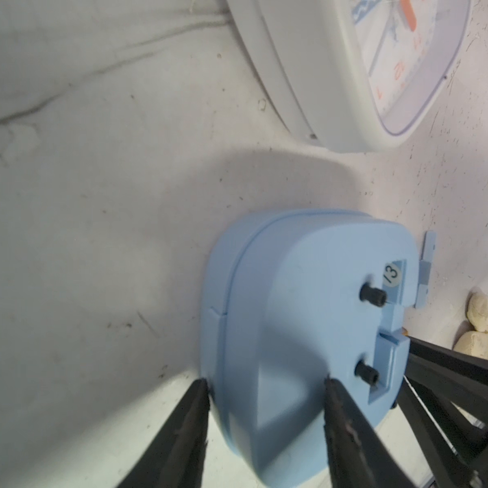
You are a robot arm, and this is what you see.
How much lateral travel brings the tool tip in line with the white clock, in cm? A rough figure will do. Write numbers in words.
Two centimetres to the right.

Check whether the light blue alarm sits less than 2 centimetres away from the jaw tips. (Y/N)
N.

